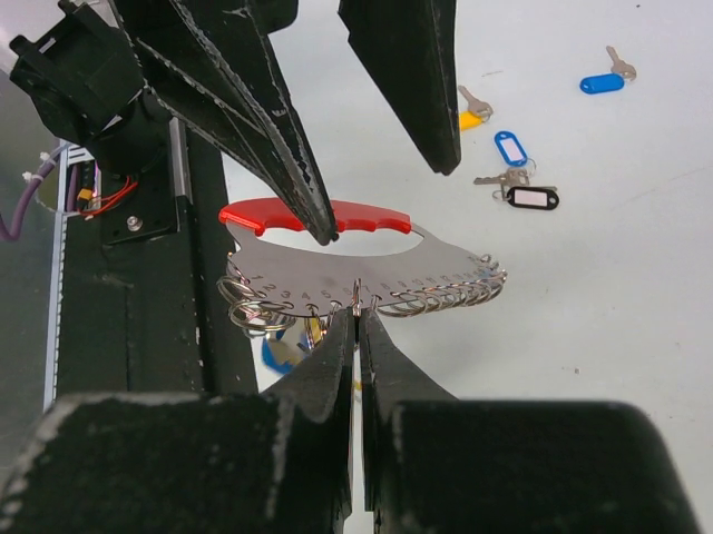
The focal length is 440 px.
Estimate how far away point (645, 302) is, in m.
0.363
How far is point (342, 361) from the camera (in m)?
0.098
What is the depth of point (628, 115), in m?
0.453
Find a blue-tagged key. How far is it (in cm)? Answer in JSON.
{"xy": [605, 82], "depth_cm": 47.0}
